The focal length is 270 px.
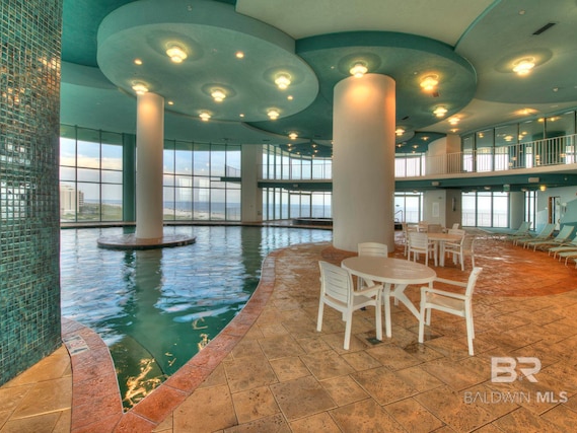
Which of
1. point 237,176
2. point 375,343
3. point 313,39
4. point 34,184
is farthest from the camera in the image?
point 237,176

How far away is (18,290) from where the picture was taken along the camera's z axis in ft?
6.49

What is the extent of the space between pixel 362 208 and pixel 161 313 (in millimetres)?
5552

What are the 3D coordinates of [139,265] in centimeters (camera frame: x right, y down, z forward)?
(-350, 114, 629)

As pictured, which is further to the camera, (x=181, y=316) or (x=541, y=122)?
(x=541, y=122)

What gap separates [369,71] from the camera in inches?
283

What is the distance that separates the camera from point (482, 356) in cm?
245

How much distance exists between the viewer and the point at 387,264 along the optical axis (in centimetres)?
323

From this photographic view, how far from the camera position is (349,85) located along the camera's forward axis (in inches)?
294

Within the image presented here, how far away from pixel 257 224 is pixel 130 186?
850cm

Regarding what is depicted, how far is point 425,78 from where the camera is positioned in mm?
7434

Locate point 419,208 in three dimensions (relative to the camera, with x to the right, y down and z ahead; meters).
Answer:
(9.64, -0.60, 20.33)

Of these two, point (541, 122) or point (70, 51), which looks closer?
point (70, 51)

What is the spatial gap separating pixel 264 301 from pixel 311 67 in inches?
241

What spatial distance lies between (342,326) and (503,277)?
411 cm

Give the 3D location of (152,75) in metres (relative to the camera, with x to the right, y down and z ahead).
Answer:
(-3.95, -4.09, 7.78)

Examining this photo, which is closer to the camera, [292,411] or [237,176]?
[292,411]

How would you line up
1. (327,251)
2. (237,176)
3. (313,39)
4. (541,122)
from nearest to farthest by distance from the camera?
(313,39), (327,251), (541,122), (237,176)

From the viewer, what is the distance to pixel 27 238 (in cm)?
206

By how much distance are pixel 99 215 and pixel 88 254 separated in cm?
1134

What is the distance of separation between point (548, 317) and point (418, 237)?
2643 millimetres

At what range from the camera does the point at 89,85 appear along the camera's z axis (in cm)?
906

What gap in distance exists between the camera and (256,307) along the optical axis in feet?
11.5
